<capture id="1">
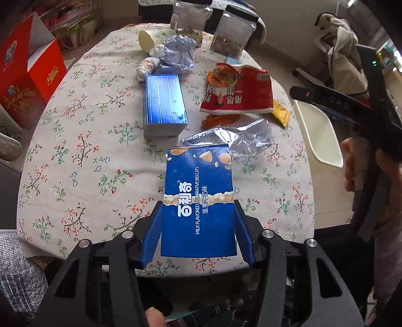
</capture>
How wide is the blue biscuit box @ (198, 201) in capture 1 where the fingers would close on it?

Approx. 5.5cm.

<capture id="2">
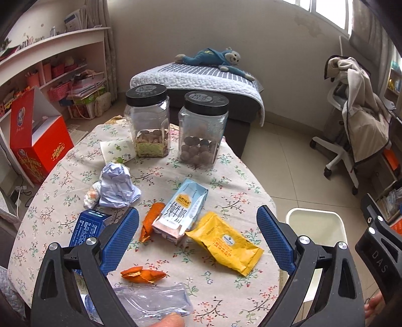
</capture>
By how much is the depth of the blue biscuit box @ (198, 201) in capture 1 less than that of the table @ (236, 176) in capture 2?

26.3cm.

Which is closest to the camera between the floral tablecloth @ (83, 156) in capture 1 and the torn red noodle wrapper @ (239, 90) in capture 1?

The floral tablecloth.

